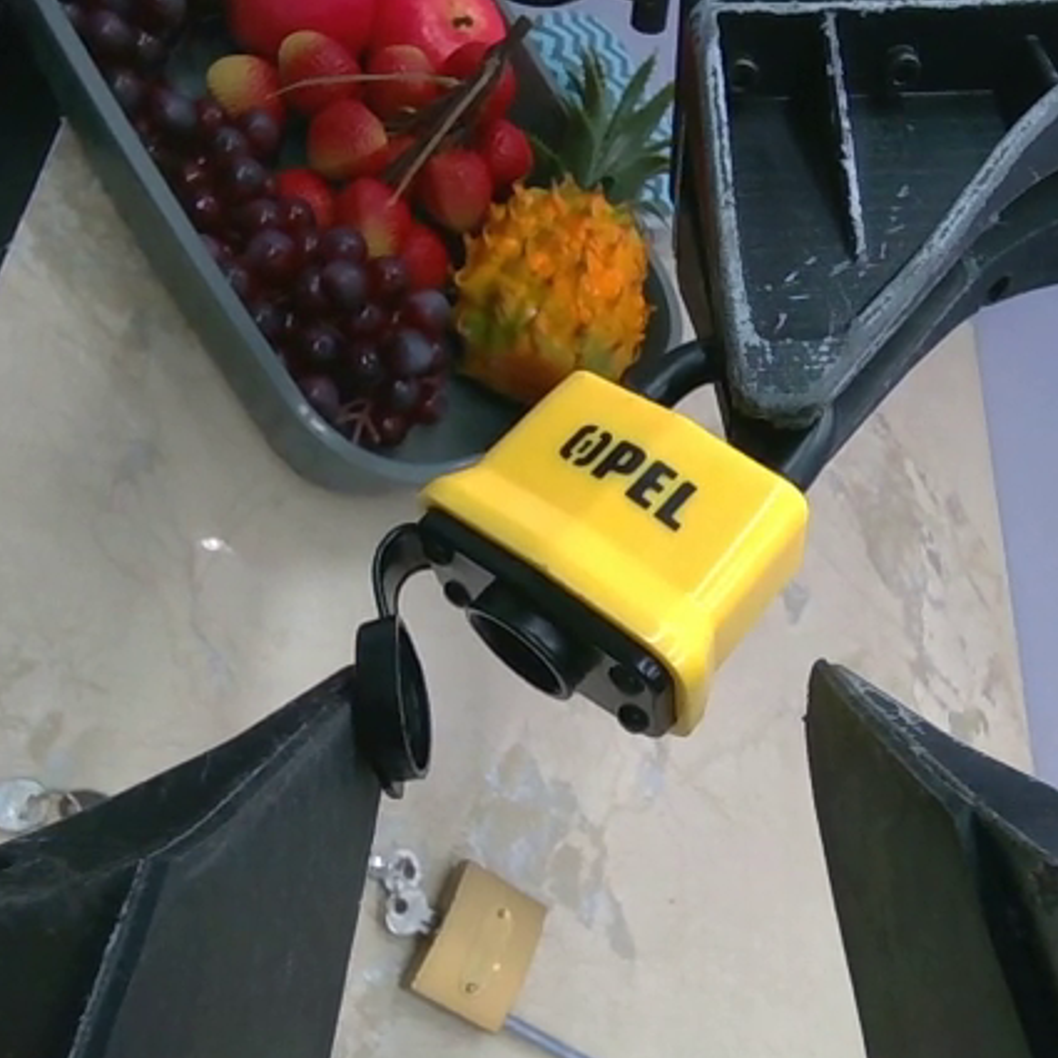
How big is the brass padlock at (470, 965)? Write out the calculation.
True size ≈ 5.5 cm
Endpoints: (452, 1011), (506, 882)
Apparent size = √((506 - 452)² + (1011 - 882)²) = 140 px
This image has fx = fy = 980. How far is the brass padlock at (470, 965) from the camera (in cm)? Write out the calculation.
Depth = focal length · true size / apparent size = 980 · 5.5 / 140 = 38.5 cm
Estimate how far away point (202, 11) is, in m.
0.458
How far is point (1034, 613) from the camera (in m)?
0.760
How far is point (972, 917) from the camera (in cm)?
8.4
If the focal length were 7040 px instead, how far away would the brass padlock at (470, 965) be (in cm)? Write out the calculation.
Depth = focal length · true size / apparent size = 7040 · 5.5 / 140 = 276.6 cm
